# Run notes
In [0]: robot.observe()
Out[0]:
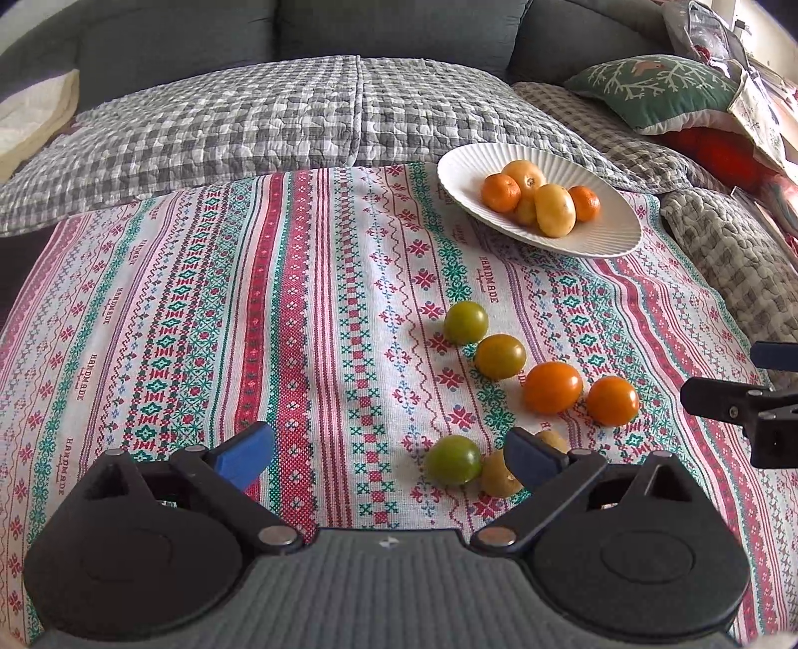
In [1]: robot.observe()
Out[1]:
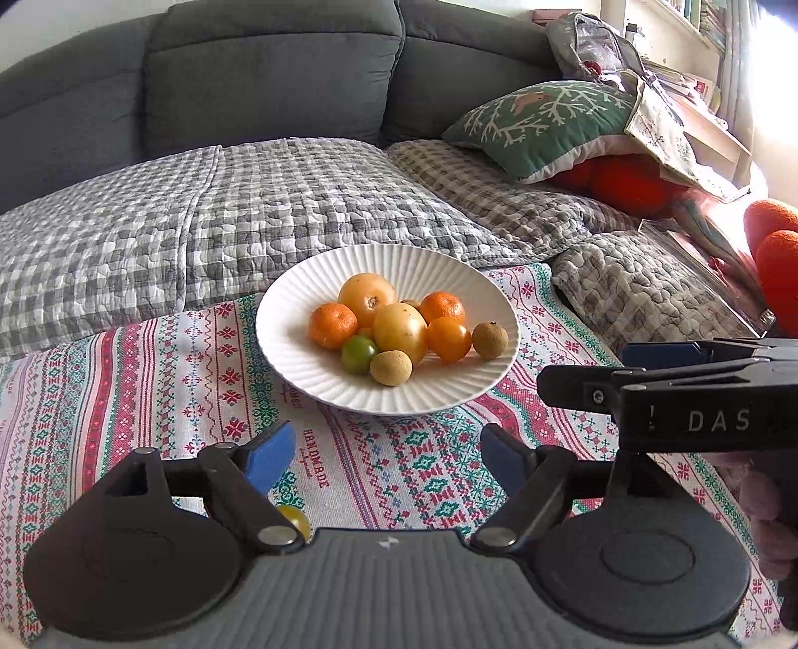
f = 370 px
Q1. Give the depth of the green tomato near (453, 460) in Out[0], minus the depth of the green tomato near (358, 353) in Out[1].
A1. -0.09 m.

